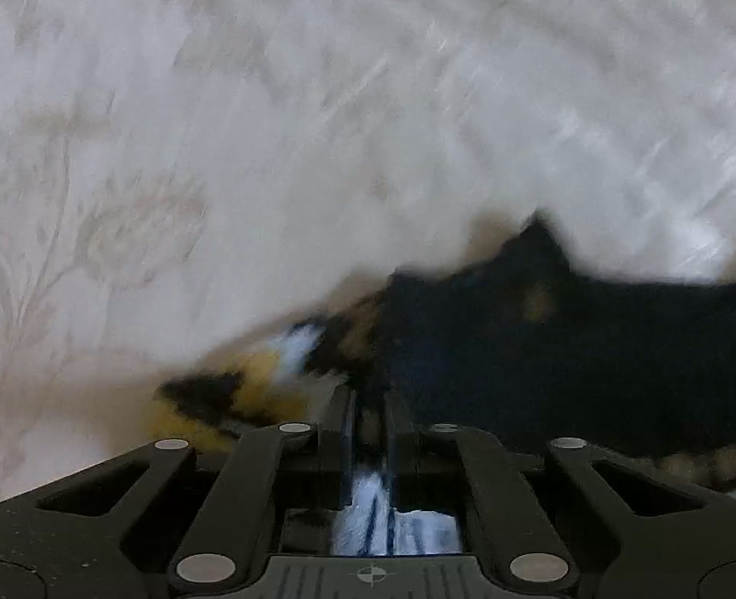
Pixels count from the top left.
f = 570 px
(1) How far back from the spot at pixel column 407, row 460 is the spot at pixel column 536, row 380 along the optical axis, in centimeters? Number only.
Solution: 8.7
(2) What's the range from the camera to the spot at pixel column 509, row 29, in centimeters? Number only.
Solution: 32.9
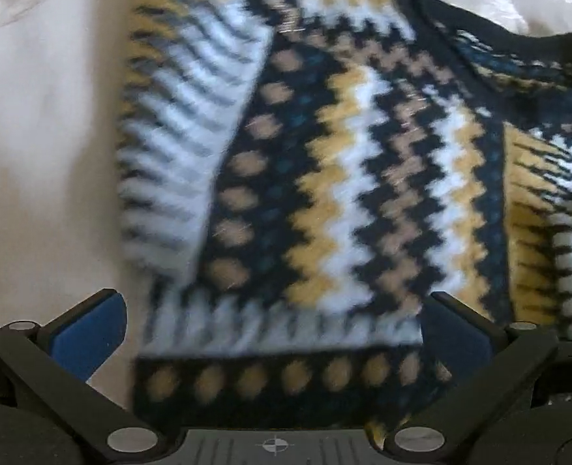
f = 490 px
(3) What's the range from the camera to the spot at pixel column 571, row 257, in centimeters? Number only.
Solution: 21.9
